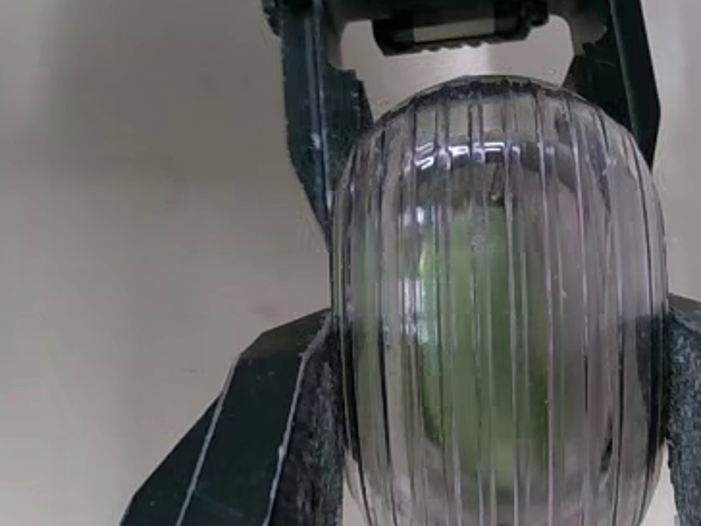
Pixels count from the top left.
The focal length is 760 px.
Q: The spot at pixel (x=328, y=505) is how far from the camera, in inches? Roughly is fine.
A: 3 in
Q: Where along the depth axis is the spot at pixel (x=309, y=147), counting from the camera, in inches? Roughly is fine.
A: 5 in
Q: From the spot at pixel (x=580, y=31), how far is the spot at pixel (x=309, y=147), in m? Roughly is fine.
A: 0.06 m
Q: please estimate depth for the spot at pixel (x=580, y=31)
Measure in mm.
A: 150 mm
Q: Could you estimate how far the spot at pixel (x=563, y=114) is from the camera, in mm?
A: 94 mm
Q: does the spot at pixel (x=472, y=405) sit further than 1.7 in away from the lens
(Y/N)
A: Y
